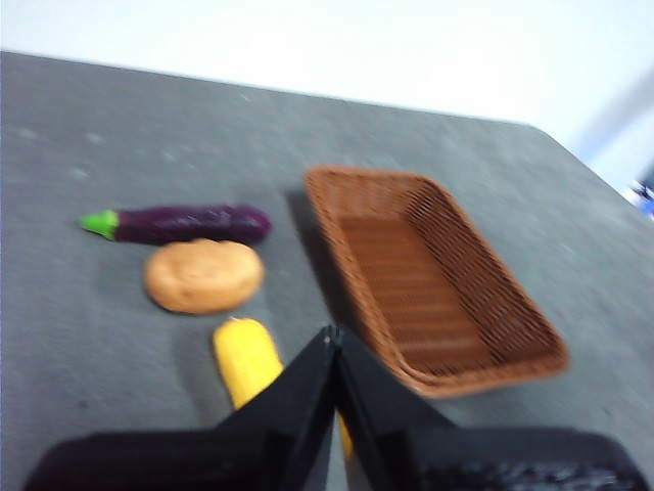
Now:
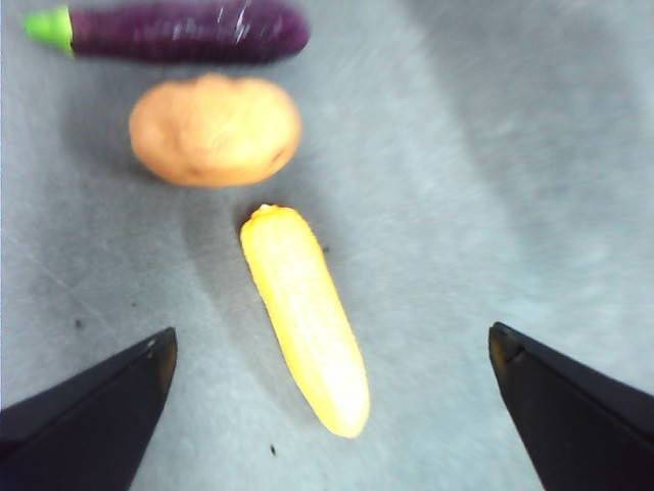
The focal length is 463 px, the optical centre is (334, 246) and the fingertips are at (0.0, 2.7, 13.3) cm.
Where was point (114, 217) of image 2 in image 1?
[122, 334]
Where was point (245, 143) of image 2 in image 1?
[223, 273]
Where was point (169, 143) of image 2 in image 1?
[171, 273]
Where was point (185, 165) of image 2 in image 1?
[180, 288]
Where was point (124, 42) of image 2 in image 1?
[146, 228]
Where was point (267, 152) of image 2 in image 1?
[238, 280]
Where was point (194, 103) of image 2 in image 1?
[191, 250]
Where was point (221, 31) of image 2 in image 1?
[211, 221]
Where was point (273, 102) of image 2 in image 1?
[244, 251]
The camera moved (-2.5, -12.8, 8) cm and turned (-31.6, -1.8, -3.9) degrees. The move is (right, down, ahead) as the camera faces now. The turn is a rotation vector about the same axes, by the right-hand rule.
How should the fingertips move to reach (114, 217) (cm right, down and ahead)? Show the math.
Match in image 1: (122, 334)
Lens distortion: small
Without the rotation = (122, 334) rotated by (31.6, 1.8, 3.9) degrees = (131, 55)
Disparity in y = 55 - 217 = -162 px
Pixels from centre = 55 - 246 = -191 px
Depth = (focal length · move down - pixels from centre · move ahead) / disparity = (463 · (-12.8) - (-191) · 8) / (-162) = (-5926.4 - (-1528)) / (-162) = -4398.4 / (-162) = 27.2 cm
Right of the camera = (x - centre x) · depth / focal length = (114 - 334) · 27.2 / 463 = -12.9 cm
Down from the camera = (y - centre y) · depth / focal length = (217 - 246) · 27.2 / 463 = -1.7 cm
From the fingertips = (right, down, depth) - fingertips = (-12.9, -1.7, 27.2) - (0.0, 2.7, 13.3) = (-12.9, -4.4, 13.9) cm
If I closed now, would that point be between the fingertips? no
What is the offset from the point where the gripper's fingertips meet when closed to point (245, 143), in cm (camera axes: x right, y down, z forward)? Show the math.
Match in image 1: (223, 273)
Lens distortion: small
Without the rotation = (223, 273) rotated by (31.6, 1.8, 3.9) degrees = (232, -11)
Disparity in y = -11 - 143 = -154 px
Pixels from centre = -11 - 246 = -257 px
Depth = (focal length · move down - pixels from centre · move ahead) / disparity = (463 · (-12.8) - (-257) · 8) / (-154) = (-5926.4 - (-2056)) / (-154) = -3870.4 / (-154) = 25.1 cm
Right of the camera = (x - centre x) · depth / focal length = (245 - 334) · 25.1 / 463 = -4.8 cm
Down from the camera = (y - centre y) · depth / focal length = (143 - 246) · 25.1 / 463 = -5.6 cm
From the fingertips = (right, down, depth) - fingertips = (-4.8, -5.6, 25.1) - (0.0, 2.7, 13.3) = (-4.8, -8.3, 11.8) cm
If I closed now, would that point be between the fingertips? no
